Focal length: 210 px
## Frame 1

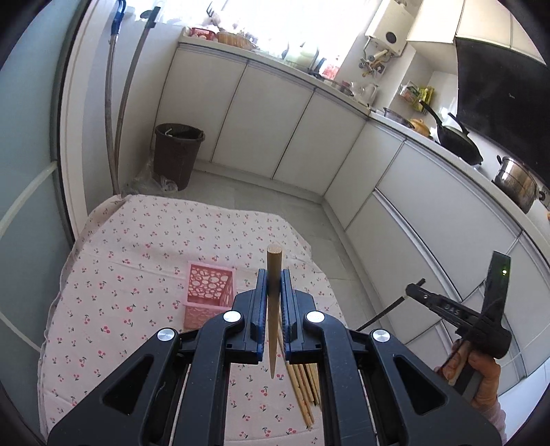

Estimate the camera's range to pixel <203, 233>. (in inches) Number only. 19.6
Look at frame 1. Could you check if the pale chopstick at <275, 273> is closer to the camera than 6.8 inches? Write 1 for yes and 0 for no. 1
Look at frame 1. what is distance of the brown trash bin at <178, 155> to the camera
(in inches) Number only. 34.5
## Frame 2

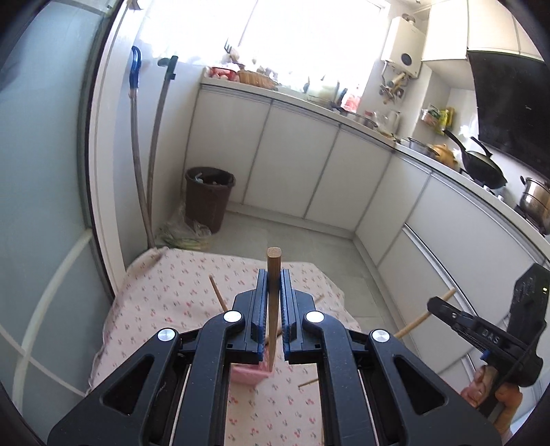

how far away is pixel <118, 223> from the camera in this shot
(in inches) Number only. 20.8
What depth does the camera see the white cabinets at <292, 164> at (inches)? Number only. 46.8
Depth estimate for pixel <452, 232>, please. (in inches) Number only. 26.2
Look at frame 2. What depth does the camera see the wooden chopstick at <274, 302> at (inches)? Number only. 4.7
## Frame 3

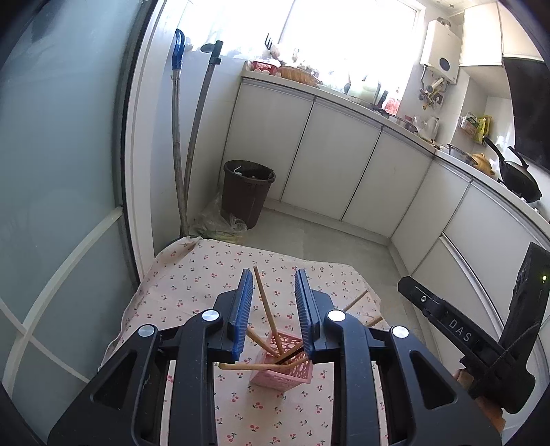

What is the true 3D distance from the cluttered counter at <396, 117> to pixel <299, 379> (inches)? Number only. 57.2
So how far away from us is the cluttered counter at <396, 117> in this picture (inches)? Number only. 42.7
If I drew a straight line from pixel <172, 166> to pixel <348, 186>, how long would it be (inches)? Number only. 37.6
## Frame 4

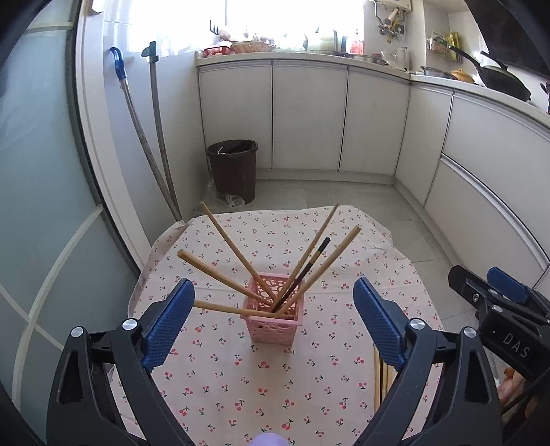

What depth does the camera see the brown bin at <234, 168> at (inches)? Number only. 37.6
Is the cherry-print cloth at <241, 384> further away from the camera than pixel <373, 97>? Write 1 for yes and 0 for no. 0
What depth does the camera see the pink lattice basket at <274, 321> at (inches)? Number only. 9.5
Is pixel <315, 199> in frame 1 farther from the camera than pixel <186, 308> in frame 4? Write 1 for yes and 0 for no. 1
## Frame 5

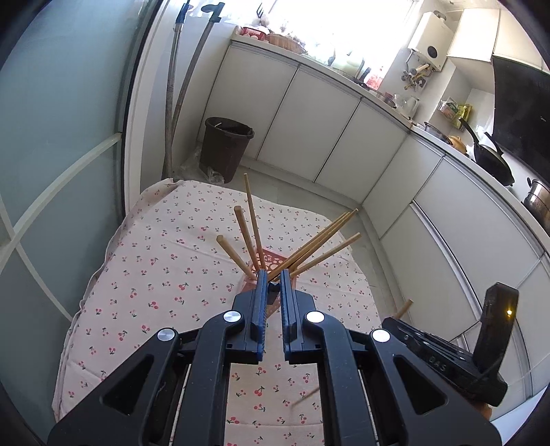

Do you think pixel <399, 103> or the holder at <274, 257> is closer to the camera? holder at <274, 257>
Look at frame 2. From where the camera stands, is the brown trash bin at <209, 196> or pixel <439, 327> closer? pixel <439, 327>
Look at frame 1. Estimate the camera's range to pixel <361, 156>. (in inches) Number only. 46.7
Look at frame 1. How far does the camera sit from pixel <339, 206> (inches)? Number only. 51.5
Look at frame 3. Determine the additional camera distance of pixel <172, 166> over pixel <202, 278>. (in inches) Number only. 5.9
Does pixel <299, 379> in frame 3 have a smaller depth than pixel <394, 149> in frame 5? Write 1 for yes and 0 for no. 1
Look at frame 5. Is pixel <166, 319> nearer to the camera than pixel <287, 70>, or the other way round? pixel <166, 319>
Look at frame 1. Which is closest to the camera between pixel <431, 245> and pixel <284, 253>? pixel <284, 253>
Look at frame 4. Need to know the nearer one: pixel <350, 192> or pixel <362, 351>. pixel <362, 351>
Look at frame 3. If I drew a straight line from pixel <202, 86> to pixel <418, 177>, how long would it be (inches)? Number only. 49.6
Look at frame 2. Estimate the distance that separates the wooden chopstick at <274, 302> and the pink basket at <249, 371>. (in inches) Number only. 9.3
